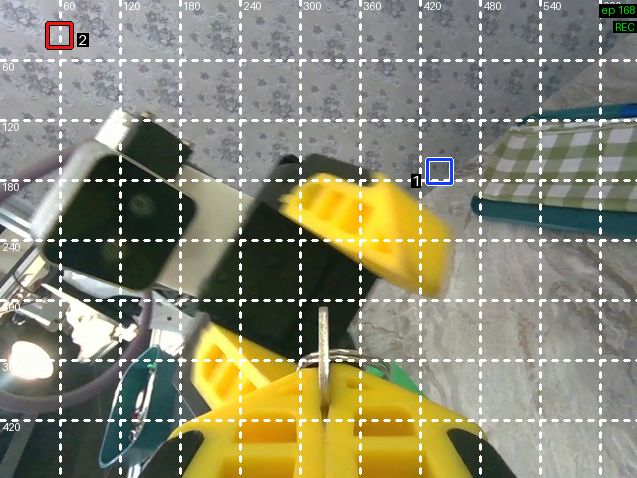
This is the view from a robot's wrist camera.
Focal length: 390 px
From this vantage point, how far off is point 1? Its depth is about 78.1 cm.
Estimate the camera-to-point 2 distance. Looks like 52.6 cm.
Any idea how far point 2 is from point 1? roughly 66.4 cm
